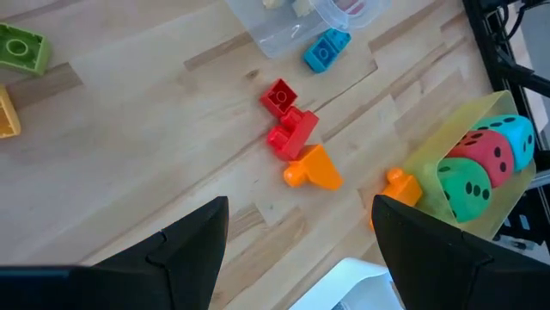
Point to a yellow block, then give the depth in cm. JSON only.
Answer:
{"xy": [7, 115], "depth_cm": 22.1}

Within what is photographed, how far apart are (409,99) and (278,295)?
1.216 feet

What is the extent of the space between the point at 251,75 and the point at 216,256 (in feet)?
0.925

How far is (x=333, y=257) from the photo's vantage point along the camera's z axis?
1.293 ft

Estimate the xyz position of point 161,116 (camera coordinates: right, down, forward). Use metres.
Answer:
(-0.123, -0.044, 0.295)

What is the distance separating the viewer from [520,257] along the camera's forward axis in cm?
6.1

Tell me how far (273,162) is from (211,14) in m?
0.188

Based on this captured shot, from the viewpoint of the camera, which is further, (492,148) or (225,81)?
(492,148)

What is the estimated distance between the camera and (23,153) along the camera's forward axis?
0.801 ft

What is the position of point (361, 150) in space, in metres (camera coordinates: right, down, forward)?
(0.126, -0.011, 0.418)

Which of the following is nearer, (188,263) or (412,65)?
(188,263)

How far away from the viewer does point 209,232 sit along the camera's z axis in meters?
0.083

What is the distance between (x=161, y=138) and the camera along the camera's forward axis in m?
0.295

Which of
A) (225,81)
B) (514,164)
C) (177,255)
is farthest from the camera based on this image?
(514,164)

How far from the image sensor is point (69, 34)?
0.850 feet

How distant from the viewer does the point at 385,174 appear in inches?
17.36

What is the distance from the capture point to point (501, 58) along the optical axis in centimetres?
55.2

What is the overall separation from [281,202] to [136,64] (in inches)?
8.94
